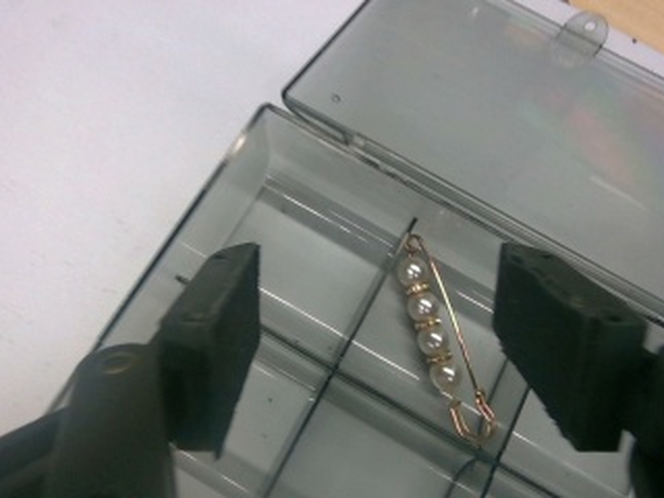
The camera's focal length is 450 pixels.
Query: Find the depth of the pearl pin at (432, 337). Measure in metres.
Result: 0.167
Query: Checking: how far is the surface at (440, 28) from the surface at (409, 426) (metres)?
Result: 0.172
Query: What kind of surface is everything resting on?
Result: A plain white tabletop
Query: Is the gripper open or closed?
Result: The gripper is open.
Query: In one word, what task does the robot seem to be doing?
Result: Sorting
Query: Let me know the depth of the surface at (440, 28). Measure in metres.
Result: 0.205
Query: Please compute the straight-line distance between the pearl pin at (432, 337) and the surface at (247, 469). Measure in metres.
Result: 0.080
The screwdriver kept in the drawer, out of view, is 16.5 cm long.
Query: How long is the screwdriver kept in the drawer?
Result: The screwdriver is 16.5 cm long.
